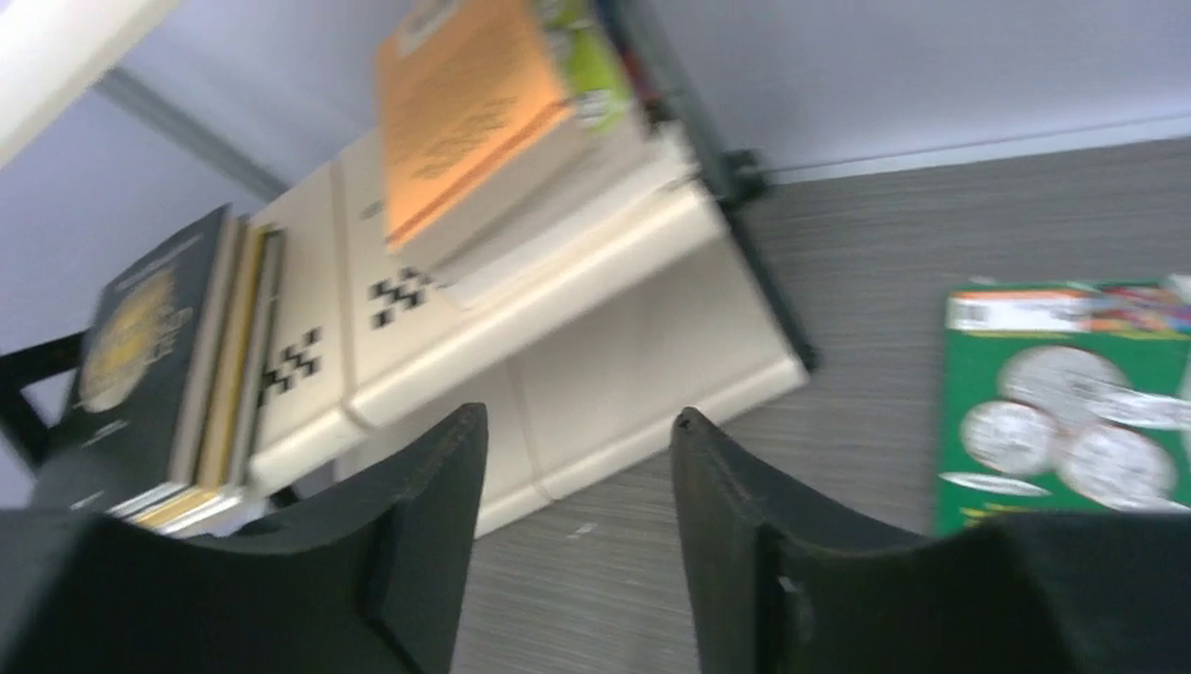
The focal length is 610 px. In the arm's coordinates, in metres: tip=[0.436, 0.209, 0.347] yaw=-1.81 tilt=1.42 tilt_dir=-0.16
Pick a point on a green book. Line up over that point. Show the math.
Green book: pixel (1069, 365)
Going straight down, the gripper lands at: (814, 592)
Offset right in the picture ≈ 0.175 m
Offset up in the picture ≈ 0.112 m
Picture right, in the arm's axes = (cos(yaw), sin(yaw)) = (cos(-1.81), sin(-1.81)) = (-0.237, -0.972)
Picture up, in the arm's axes = (-sin(yaw), cos(yaw)) = (0.972, -0.237)
Move = offset right × picture right + offset up × picture up = 0.175 × (-0.237, -0.972) + 0.112 × (0.972, -0.237) = (0.067, -0.197) m
Target = tip + move = (0.436, 0.209) + (0.067, -0.197) = (0.503, 0.012) m
Length of the move = √(0.067² + (-0.197)²) = 0.208 m
Already lined up (within 0.02 m)? 0.208 ≥ 0.02, so no
